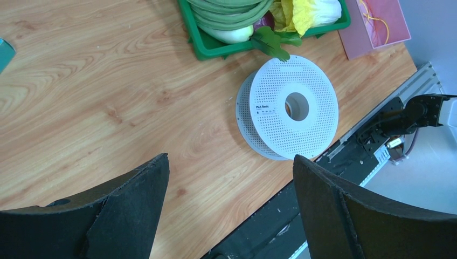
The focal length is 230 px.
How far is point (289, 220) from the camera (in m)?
0.474
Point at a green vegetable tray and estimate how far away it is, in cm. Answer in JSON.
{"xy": [221, 48], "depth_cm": 39.4}
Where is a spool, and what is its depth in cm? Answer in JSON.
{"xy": [300, 108], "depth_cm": 46.8}
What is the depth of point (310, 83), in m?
0.452
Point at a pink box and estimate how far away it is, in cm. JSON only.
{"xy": [364, 36], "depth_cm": 53.2}
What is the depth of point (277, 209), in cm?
46.8
